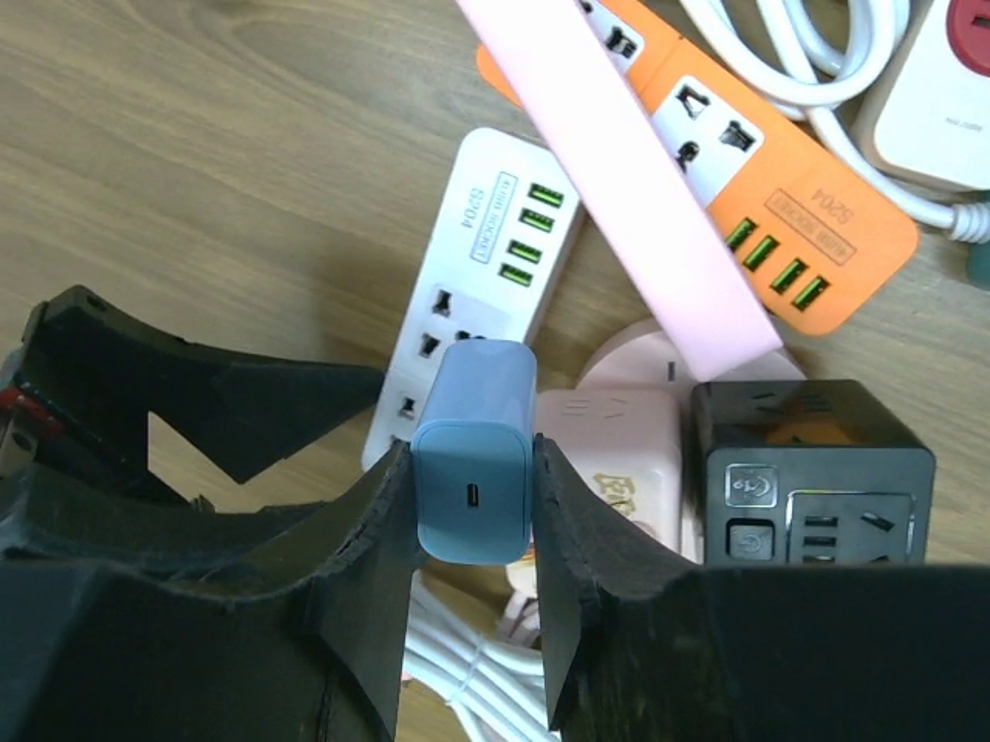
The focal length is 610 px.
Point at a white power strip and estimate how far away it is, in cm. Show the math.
Location: (488, 263)
Edge pixels: (414, 291), (533, 329)
Size in the image = √((533 - 414)² + (329 - 291)²) = 125 px
Real size ≈ 4.9 cm
Depth = focal length · real size / size in the image = 610 · 4.9 / 125 = 23.9 cm
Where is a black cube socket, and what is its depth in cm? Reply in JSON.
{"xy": [812, 466], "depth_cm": 16.4}
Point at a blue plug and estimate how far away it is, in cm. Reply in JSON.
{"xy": [475, 452], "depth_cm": 13.3}
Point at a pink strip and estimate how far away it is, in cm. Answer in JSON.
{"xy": [619, 172], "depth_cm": 16.8}
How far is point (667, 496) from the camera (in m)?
0.177
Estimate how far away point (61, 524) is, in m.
0.124
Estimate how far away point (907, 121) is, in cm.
18.5
